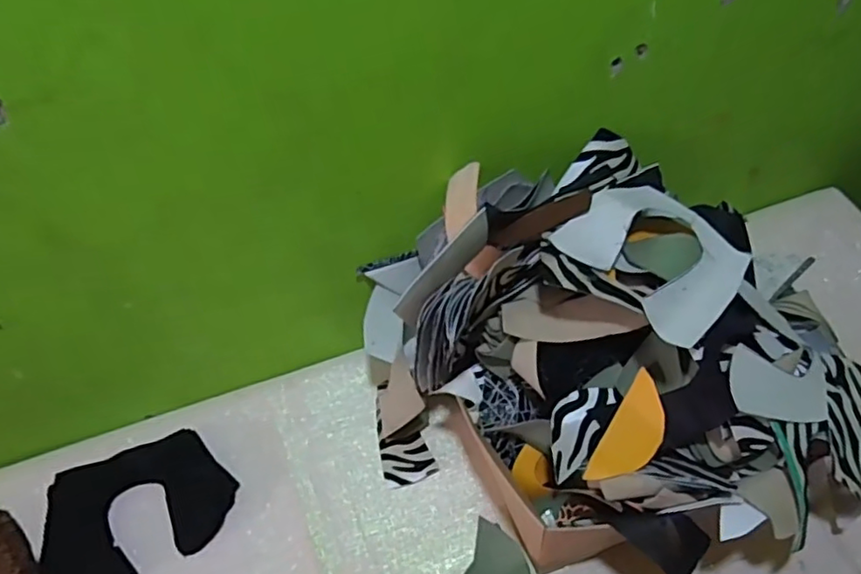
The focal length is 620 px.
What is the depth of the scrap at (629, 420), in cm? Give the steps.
Endpoints: (647, 371), (587, 481)
True size ≈ 10.2 cm
Size in the image = √((647 - 587)² + (481 - 371)²) = 125 px
Distance = focal length · true size / size in the image = 620 · 10.2 / 125 = 50.6 cm
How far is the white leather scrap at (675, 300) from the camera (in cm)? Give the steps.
Endpoints: (593, 195), (726, 307)
True size ≈ 13.8 cm
Size in the image = √((726 - 593)² + (307 - 195)²) = 174 px
Distance = focal length · true size / size in the image = 620 · 13.8 / 174 = 49.2 cm
